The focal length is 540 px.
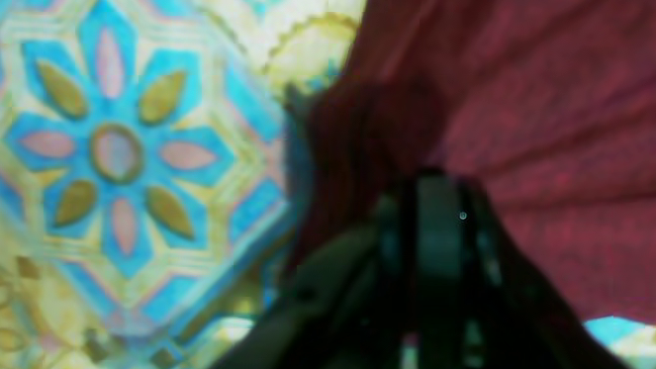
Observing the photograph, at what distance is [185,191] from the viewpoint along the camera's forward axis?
163mm

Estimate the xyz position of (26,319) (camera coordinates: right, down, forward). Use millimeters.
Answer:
(-95, 44, 190)

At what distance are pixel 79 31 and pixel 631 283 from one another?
0.534ft

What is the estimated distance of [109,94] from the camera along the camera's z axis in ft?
0.540

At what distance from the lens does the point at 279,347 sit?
0.239 ft

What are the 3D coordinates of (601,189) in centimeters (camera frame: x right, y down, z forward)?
(7.0, 0.1, 13.0)

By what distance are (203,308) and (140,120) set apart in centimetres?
5.6

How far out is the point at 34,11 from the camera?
167 mm

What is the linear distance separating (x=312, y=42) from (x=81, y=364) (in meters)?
0.128

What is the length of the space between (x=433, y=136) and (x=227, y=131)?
0.057 metres

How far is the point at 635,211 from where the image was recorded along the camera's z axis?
0.420 feet

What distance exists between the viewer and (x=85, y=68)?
6.51 inches

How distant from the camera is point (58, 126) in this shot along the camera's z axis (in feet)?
0.563

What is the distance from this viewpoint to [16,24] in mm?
169

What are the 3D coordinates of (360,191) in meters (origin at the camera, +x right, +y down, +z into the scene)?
(0.009, 0.002, 0.143)

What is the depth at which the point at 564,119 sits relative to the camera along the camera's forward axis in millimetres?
127

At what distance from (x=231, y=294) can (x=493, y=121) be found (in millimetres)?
91

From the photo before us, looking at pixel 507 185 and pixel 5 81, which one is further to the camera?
pixel 5 81

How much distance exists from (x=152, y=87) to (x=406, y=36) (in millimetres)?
71

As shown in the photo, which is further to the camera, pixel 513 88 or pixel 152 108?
pixel 152 108

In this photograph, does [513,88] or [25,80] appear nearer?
[513,88]
